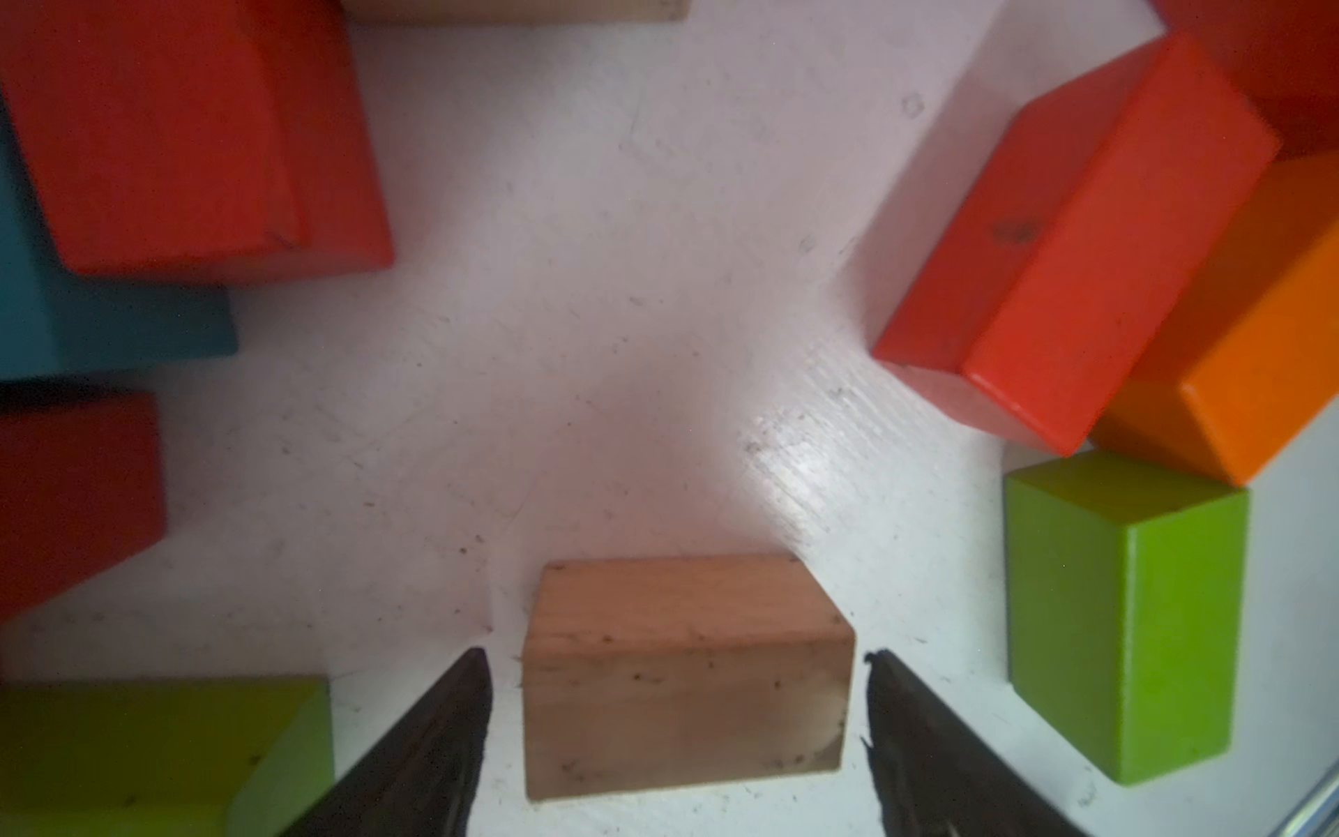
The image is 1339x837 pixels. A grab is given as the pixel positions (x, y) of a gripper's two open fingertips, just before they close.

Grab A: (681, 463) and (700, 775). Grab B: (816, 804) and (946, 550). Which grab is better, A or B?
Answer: A

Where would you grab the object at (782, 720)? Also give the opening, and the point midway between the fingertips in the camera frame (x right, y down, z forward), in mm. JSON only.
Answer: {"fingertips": [[469, 685], [871, 582]], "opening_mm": 89, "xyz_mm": [1, 45, 101]}

